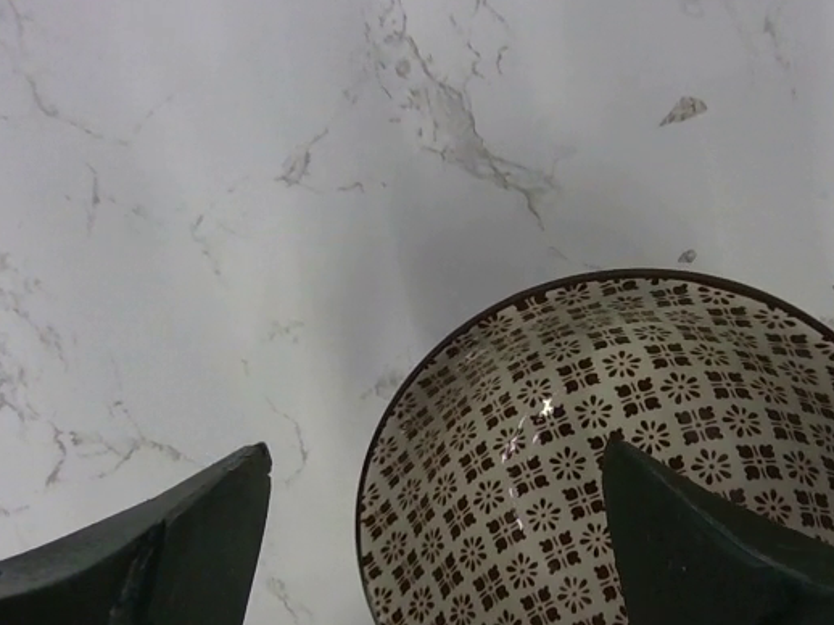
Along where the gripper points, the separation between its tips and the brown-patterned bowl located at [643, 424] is 0.019 m.
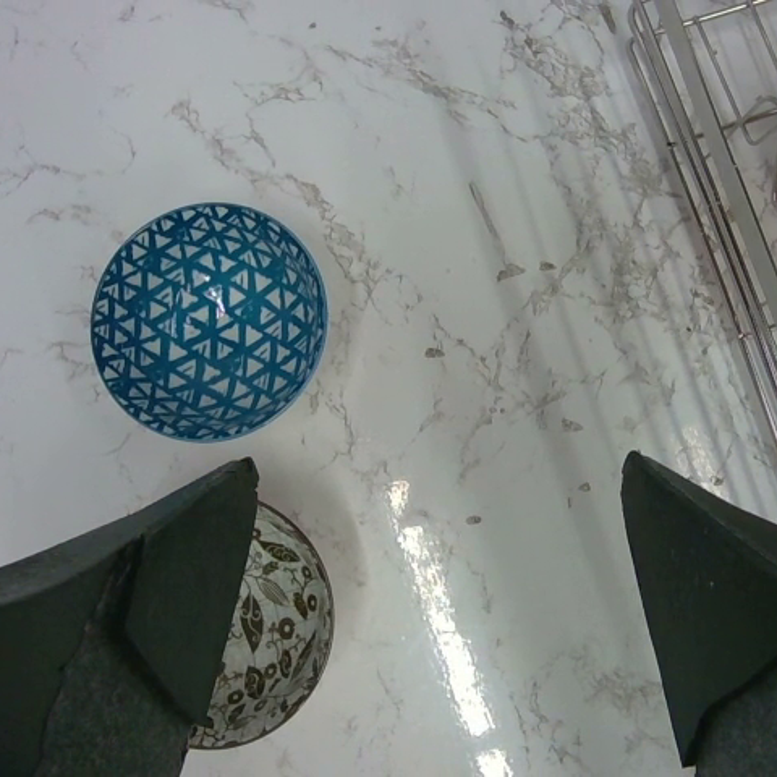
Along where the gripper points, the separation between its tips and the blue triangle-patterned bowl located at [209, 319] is 0.174 m.
